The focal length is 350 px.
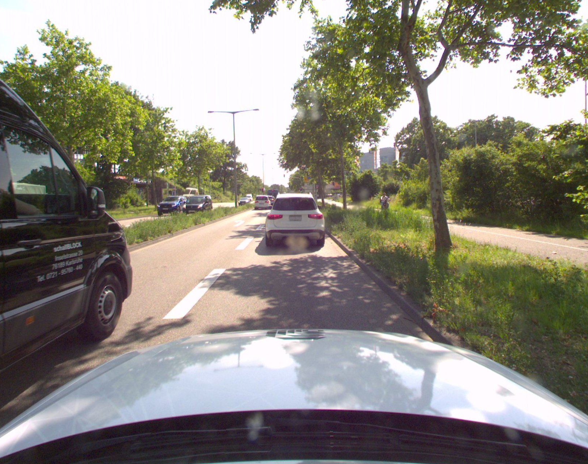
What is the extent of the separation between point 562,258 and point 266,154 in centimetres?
6761

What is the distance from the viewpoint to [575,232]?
12.1 metres

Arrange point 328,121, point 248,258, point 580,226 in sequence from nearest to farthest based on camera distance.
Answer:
point 248,258 < point 580,226 < point 328,121

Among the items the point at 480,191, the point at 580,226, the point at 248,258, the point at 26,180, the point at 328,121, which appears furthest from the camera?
the point at 328,121

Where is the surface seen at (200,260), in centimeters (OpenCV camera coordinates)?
(-228, 66, 864)

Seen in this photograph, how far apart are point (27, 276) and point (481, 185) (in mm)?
20048

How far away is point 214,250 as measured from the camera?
10271 millimetres

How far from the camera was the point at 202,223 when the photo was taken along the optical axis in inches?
733

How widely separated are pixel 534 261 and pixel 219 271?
6.50m

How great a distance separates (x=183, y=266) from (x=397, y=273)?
4.72 meters

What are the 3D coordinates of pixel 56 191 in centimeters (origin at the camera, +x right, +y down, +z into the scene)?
(-197, -33, 287)

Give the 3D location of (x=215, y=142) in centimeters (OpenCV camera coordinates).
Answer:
(-1211, -1355, 5282)

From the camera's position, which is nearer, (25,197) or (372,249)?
(25,197)

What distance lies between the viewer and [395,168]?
64.8 meters

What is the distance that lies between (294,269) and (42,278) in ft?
16.8

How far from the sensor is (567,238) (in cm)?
1119

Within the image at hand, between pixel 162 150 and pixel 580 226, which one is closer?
pixel 580 226

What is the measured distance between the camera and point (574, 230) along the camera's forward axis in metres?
12.2

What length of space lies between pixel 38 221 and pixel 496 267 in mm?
6494

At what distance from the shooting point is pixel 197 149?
56.5 m

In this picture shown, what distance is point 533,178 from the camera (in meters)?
14.9

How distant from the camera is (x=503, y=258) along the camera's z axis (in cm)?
783

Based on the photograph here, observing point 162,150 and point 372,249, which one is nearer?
point 372,249
